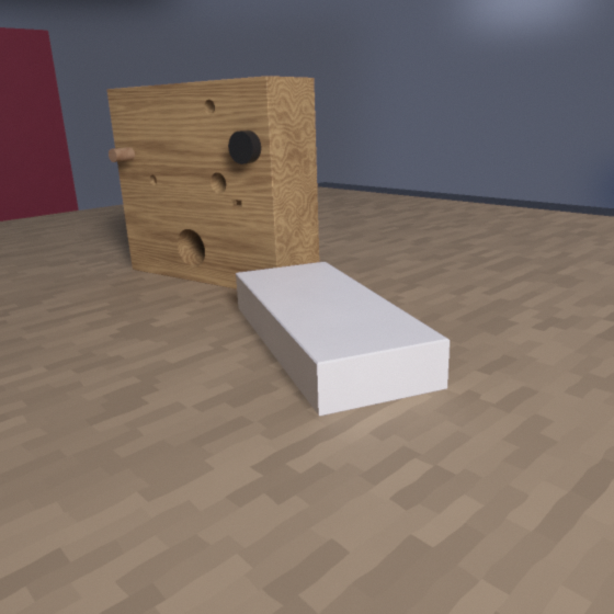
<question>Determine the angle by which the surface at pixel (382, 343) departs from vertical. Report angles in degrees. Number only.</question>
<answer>90</answer>
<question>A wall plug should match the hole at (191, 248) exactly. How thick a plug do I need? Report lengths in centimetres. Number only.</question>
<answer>4</answer>
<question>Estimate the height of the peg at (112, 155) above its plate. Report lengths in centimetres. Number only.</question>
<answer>2</answer>
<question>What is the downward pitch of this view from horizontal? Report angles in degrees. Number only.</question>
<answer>19</answer>
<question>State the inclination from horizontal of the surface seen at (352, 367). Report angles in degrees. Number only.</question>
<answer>90</answer>
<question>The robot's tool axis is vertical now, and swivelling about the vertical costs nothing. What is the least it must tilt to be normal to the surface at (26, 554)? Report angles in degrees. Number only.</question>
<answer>0</answer>
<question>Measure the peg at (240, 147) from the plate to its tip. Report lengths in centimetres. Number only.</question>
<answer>1</answer>
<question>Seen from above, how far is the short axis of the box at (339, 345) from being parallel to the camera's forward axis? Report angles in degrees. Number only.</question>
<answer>70</answer>
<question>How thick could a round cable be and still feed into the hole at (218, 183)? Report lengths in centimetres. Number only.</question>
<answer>2</answer>
